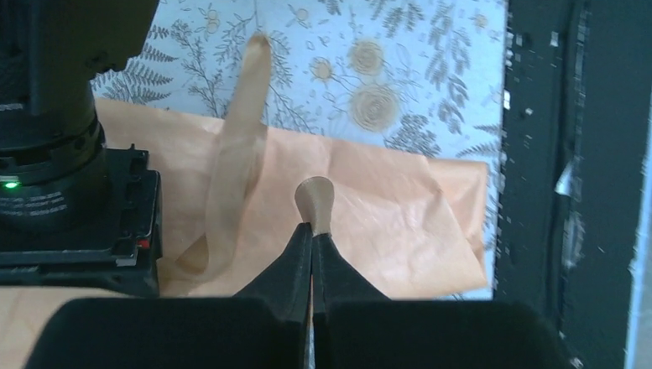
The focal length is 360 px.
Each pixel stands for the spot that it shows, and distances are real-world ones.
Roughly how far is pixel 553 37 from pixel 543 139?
8.4cm

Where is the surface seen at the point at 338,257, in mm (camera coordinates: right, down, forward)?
(4, 21, 106)

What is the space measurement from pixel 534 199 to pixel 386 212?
13.8 centimetres

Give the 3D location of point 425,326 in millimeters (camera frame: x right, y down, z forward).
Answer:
(9, 13, 32)

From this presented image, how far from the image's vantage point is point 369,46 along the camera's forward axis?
30.2 cm

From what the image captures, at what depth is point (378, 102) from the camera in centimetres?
30.8

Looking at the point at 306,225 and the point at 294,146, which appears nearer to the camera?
the point at 306,225

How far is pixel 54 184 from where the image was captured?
15.3cm

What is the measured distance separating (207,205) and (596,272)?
0.337 m

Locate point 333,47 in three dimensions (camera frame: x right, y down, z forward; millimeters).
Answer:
(6, -115, 303)

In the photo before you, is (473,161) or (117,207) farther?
(473,161)

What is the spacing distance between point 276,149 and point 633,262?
12.83 inches

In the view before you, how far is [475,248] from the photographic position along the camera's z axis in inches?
12.07

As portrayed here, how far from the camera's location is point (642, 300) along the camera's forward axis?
323 millimetres

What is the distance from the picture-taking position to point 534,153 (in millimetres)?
310

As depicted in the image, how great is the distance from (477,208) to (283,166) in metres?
0.162

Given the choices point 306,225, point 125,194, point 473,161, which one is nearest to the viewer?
point 306,225

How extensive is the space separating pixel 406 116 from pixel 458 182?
2.75 inches

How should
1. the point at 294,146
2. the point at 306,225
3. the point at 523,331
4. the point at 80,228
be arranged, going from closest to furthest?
the point at 523,331 < the point at 306,225 < the point at 80,228 < the point at 294,146

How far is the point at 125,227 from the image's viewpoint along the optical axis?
0.188m

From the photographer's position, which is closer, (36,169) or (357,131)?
(36,169)

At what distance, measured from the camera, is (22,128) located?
12.8 centimetres

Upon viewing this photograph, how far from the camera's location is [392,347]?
0.031m
